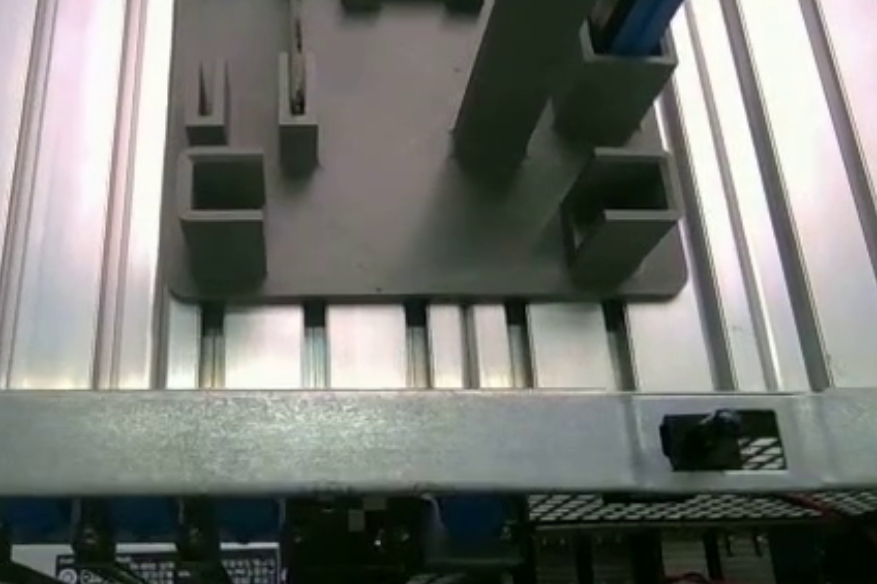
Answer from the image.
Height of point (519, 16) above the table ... 8.9 centimeters.
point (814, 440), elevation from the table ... 17.1 centimeters.
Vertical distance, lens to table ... 29.1 centimeters.
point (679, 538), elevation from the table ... 5.0 centimeters.
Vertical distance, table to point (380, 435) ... 17.1 centimeters.
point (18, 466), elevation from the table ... 17.1 centimeters.
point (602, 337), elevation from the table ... 0.0 centimeters.
